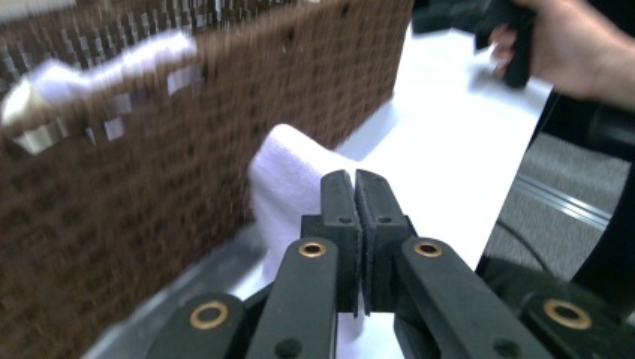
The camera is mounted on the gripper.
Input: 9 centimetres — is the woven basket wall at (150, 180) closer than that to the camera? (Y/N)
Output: N
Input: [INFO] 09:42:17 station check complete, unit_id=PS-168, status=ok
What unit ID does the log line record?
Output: PS-168
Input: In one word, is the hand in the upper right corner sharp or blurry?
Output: Blurry
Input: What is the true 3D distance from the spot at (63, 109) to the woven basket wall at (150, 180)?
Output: 4.3 centimetres
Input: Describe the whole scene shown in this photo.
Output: A dark gripper reaches in from the bottom of the view, with its jaws at a white cloth beside a brown woven basket. The basket sits on a white surface, and more white material is visible at its rim. At the upper right, a person's hand holds a black object, with a grey floor below.
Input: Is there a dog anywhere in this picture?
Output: No, there isn't.
